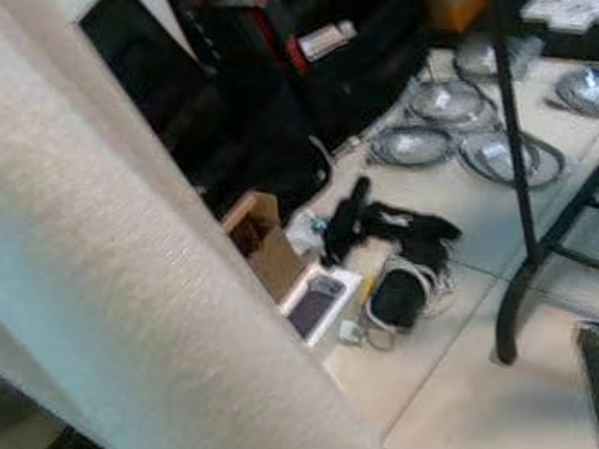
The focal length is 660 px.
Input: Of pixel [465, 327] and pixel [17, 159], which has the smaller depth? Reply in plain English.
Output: I'd say pixel [17, 159].
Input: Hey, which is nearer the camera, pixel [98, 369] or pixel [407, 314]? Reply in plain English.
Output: Pretty sure it's pixel [98, 369].
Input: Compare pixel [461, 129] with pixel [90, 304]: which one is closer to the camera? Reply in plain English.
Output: Pixel [90, 304], by the look of it.
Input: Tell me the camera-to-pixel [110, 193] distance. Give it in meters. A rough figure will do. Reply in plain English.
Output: Around 0.07m.
